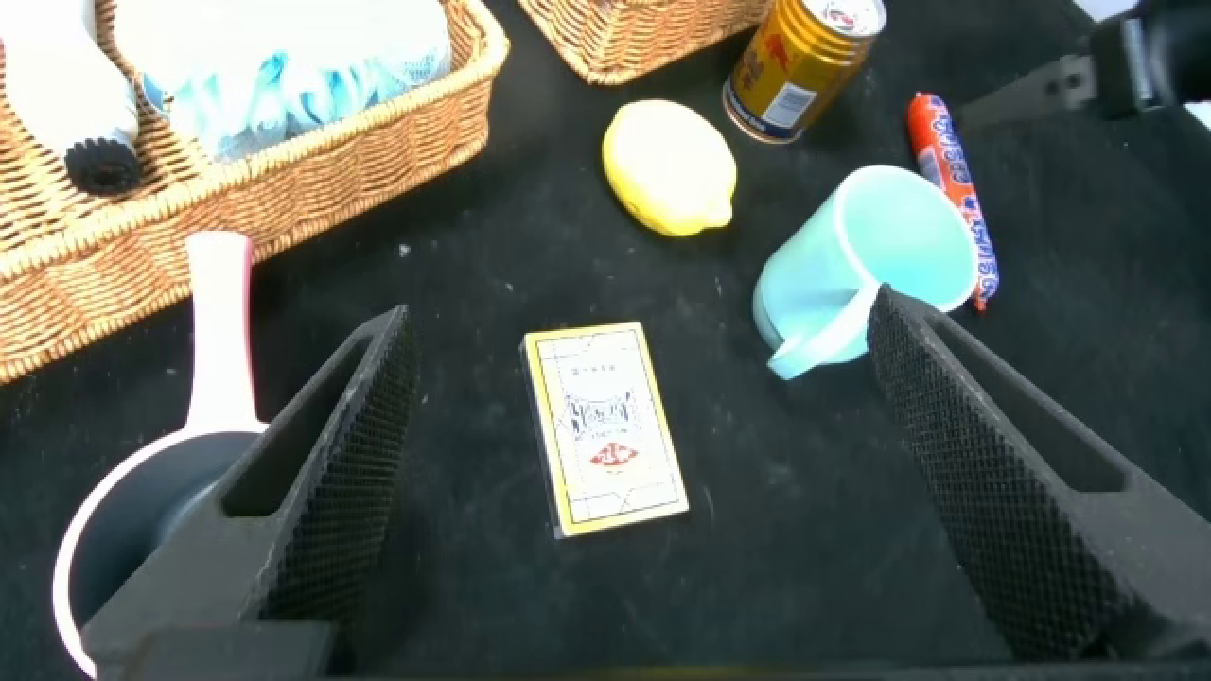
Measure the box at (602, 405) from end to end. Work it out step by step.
Real size: about 9.6 cm
Opposite edges: (590, 328), (622, 524)
Size in pixels = sqrt((622 - 590)^2 + (524 - 328)^2) = 199 px
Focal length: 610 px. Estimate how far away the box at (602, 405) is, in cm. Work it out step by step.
Depth = focal length * real size / size in pixels = 610 * 9.6 / 199 = 29.4 cm
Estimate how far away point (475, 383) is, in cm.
30.1
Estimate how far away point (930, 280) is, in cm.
30.5
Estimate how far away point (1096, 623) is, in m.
0.068
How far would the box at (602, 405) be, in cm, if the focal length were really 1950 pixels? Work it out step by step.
Depth = focal length * real size / size in pixels = 1950 * 9.6 / 199 = 94.1 cm
